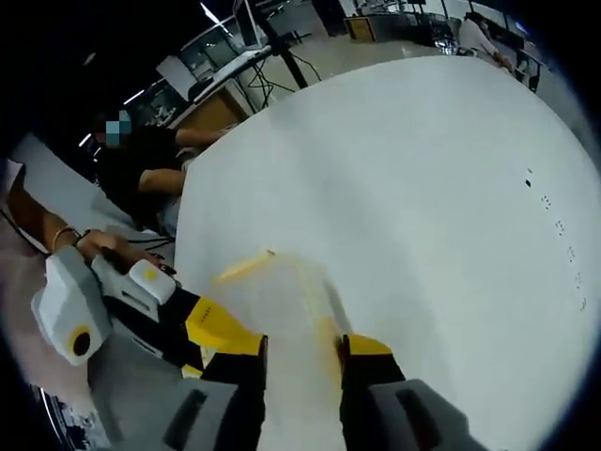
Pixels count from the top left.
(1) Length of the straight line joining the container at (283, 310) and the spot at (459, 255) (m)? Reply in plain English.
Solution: approx 0.191 metres
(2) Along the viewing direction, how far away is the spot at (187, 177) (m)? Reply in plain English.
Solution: Somewhere near 0.440 metres.
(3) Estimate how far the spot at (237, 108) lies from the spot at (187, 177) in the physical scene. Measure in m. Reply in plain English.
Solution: Around 1.617 metres, point to point.
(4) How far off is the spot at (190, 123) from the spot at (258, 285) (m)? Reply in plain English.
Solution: Close to 1.635 metres.
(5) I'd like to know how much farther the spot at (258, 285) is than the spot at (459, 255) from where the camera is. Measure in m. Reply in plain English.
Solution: By about 0.076 metres.
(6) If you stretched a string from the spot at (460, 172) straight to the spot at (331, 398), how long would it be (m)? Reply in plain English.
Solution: Around 0.290 metres, point to point.
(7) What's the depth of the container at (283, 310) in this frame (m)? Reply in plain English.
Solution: 0.198 metres, roughly.
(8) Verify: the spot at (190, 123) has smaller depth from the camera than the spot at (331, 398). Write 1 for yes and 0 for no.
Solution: 0
